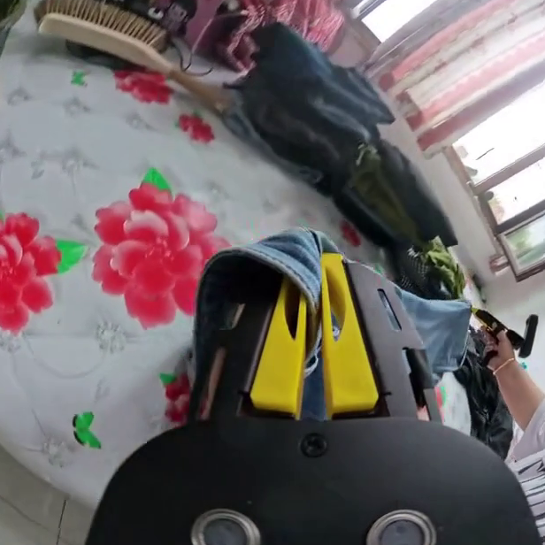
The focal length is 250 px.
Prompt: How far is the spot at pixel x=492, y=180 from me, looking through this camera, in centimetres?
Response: 166.4 cm or so.

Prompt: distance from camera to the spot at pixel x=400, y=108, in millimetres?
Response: Estimated at 1353 mm.

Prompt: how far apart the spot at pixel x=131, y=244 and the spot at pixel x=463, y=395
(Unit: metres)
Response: Roughly 1.266 m in a straight line.

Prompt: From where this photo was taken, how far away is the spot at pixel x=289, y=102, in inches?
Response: Looks like 19.2 in.

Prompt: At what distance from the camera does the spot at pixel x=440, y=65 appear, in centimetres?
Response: Somewhere near 102.0 cm.

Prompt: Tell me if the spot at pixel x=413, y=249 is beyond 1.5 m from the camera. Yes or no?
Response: no

